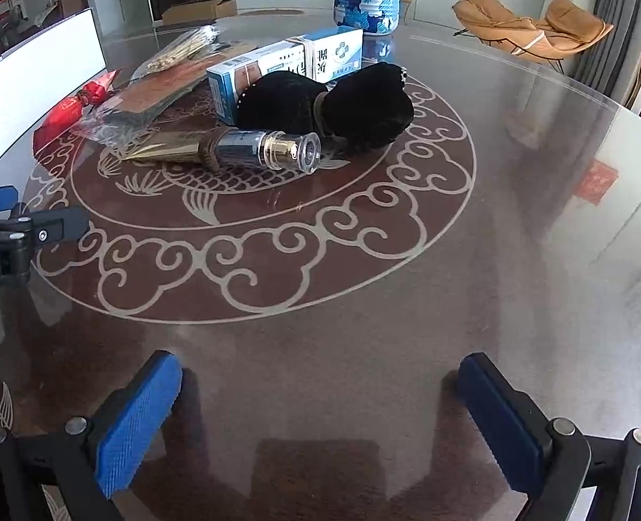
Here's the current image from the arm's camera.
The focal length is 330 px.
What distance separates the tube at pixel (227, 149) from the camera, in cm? 15.7 cm
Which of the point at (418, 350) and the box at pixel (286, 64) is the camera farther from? the box at pixel (286, 64)
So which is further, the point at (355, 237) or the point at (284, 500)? the point at (355, 237)
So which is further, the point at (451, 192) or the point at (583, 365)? the point at (451, 192)
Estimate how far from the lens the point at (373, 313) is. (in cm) 12.7 cm
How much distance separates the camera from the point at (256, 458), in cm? 9.4 cm
